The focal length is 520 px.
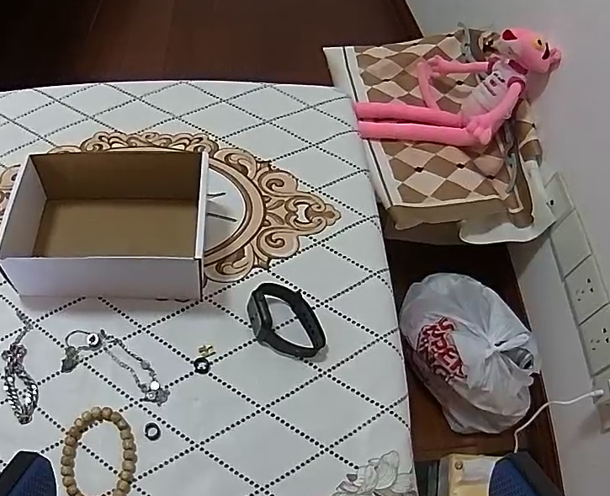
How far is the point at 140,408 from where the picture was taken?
15.66 inches

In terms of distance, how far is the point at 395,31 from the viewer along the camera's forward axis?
1592 mm

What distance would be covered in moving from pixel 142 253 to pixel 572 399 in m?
0.720

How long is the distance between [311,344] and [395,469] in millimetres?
132

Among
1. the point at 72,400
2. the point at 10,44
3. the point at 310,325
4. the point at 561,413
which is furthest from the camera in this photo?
the point at 10,44

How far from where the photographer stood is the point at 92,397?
1.296 ft

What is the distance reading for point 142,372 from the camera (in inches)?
16.34

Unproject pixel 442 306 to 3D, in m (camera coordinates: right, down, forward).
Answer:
(0.238, 0.099, 0.876)

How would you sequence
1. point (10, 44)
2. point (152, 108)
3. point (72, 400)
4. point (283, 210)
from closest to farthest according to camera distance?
point (72, 400)
point (283, 210)
point (152, 108)
point (10, 44)

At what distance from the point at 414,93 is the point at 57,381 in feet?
2.855

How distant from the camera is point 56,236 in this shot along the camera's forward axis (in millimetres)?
471

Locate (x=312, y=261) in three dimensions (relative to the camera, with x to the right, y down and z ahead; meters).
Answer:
(0.007, 0.013, 0.502)

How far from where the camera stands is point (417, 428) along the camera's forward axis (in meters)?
0.852

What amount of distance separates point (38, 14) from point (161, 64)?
564mm

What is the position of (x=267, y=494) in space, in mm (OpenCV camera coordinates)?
(-28, 192, 374)

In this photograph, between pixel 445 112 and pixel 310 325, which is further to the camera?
pixel 445 112

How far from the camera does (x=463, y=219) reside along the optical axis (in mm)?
871

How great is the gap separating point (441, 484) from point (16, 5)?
187.2 centimetres

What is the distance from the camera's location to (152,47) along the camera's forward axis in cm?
137.3

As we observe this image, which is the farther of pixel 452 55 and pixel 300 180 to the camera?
pixel 452 55

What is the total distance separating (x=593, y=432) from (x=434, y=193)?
19.13 inches

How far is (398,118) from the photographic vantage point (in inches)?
37.86
